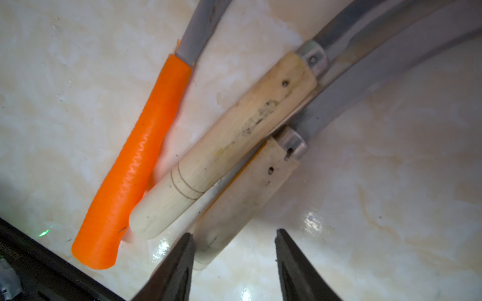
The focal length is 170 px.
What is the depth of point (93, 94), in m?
0.120
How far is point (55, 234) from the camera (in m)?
0.154
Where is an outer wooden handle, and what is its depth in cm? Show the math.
Location: (242, 187)
Opposite edges: (195, 251), (286, 151)
Size in the image = sqrt((286 - 195)^2 + (251 - 151)^2) = 135 px
Physical size: about 7.2 cm
Distance from the camera = focal length * physical size / size in the image = 170 * 7.2 / 135 = 9.1 cm
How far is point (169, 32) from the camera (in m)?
0.102
